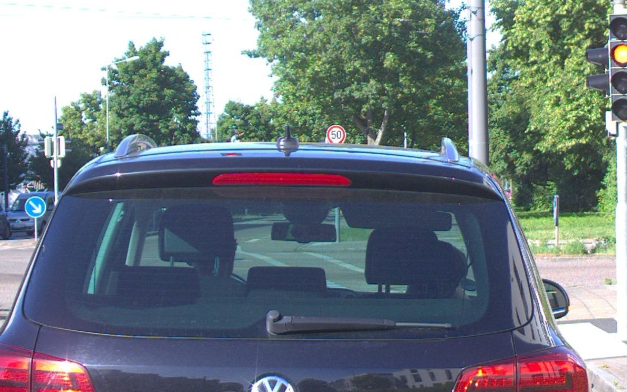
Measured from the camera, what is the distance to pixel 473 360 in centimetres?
486

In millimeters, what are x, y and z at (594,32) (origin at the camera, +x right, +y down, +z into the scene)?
(7180, -4154, 48916)

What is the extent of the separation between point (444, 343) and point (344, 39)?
64.4 meters

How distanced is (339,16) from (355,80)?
8.55ft

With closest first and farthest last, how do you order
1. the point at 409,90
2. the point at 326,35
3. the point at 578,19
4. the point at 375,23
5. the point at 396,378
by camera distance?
the point at 396,378 < the point at 578,19 < the point at 375,23 < the point at 326,35 < the point at 409,90

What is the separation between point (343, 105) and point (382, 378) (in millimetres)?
68059

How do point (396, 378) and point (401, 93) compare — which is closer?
point (396, 378)

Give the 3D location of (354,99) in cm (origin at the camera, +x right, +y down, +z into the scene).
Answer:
(146, -344, 6871)

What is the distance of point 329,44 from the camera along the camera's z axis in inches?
2670

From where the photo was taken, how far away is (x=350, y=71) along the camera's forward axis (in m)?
67.9

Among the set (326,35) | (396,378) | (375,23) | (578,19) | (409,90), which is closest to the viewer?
(396,378)

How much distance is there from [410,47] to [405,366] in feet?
215

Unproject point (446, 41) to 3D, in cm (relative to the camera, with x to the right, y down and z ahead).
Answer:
(478, -551, 6893)

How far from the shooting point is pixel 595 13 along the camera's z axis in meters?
48.7

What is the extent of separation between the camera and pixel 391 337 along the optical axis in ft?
15.2

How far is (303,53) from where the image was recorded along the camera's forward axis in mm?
67477

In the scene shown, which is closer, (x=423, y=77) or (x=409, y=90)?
(x=423, y=77)

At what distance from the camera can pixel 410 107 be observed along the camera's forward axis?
225 feet

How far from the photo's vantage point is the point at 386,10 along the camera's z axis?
69676mm

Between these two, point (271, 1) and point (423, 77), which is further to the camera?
point (271, 1)

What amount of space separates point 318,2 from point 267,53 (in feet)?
13.7

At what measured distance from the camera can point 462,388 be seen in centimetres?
475

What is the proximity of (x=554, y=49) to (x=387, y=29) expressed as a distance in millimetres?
15570
